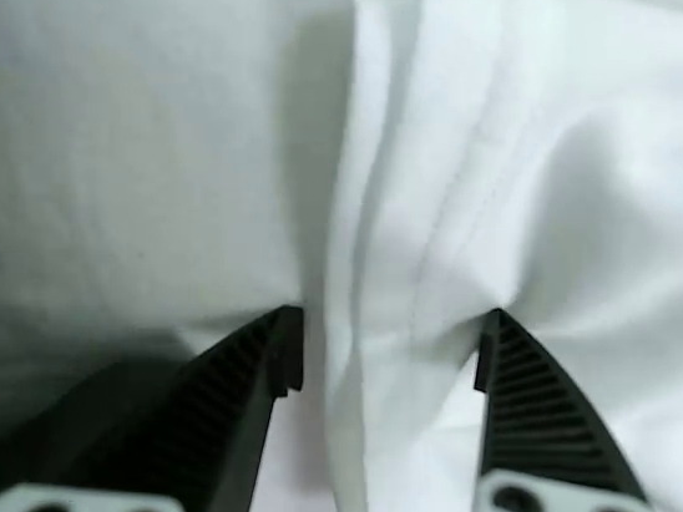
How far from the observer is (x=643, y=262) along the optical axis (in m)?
0.132

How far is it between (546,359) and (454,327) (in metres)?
0.030

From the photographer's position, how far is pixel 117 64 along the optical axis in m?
0.094

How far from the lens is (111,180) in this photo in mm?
105

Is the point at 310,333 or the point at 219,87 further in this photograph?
the point at 310,333

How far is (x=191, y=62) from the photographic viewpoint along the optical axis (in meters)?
0.096

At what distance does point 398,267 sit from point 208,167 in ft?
0.153

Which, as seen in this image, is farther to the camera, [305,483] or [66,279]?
[305,483]

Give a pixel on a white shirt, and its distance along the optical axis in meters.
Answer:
[527,170], 0.123 meters

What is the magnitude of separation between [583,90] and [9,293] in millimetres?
126

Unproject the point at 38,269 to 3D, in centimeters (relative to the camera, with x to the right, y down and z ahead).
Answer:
(-6.2, 0.3, 11.4)

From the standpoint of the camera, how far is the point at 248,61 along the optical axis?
0.324ft

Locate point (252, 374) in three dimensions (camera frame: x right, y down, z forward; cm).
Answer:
(-1.7, 2.2, 10.5)

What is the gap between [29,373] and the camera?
0.424 feet

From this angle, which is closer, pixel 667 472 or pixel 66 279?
pixel 66 279

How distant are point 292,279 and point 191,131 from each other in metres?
0.040

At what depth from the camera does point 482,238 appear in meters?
0.127

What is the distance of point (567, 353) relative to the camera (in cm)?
14.3
